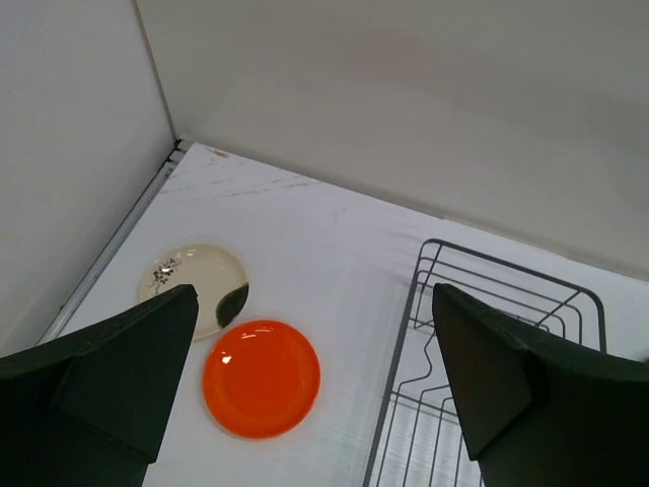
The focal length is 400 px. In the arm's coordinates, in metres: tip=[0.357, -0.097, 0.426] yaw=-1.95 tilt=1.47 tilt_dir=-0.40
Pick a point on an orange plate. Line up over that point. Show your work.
Orange plate: at (262, 367)
Where the gripper would land: (280, 441)
Gap right in the image ≈ -0.029 m
Gap up in the image ≈ 0.089 m
Image right, in the arm's axes = (cos(yaw), sin(yaw)) = (cos(-1.95), sin(-1.95)) = (-0.370, -0.929)
Image up, in the arm's axes = (-sin(yaw), cos(yaw)) = (0.929, -0.370)
Move = gap right × image right + gap up × image up = -0.029 × (-0.370, -0.929) + 0.089 × (0.929, -0.370) = (0.093, -0.006) m
Goal = tip + move = (0.357, -0.097) + (0.093, -0.006) = (0.450, -0.103) m
Length of the move = √(0.093² + (-0.006)²) = 0.093 m
Lined up to begin with (within 0.02 m)? 0.093 ≥ 0.02, so no
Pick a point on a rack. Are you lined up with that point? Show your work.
Rack: at (418, 445)
Where the gripper would land: (280, 441)
Gap right in the image ≈ 0.175 m
Gap up in the image ≈ -0.004 m
Image right, in the arm's axes = (cos(yaw), sin(yaw)) = (cos(-1.95), sin(-1.95)) = (-0.370, -0.929)
Image up, in the arm's axes = (-sin(yaw), cos(yaw)) = (0.929, -0.370)
Move = gap right × image right + gap up × image up = 0.175 × (-0.370, -0.929) + (-0.004) × (0.929, -0.370) = (-0.068, -0.161) m
Goal = tip + move = (0.357, -0.097) + (-0.068, -0.161) = (0.289, -0.258) m
Length of the move = √((-0.068)² + (-0.161)²) = 0.175 m
Lined up (within 0.02 m)? 0.175 ≥ 0.02, so no
